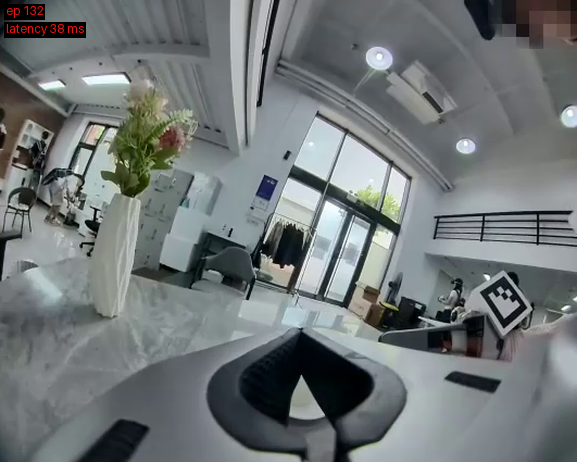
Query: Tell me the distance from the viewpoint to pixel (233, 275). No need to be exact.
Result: Approx. 148 cm.
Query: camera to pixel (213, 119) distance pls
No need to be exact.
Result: Approx. 260 cm.
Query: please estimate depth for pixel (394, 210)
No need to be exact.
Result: Approx. 423 cm.
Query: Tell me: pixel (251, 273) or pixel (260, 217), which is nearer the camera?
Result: Pixel (251, 273).
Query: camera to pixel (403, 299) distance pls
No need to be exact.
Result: Approx. 347 cm.
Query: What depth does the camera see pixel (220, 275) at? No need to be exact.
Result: Approx. 266 cm.
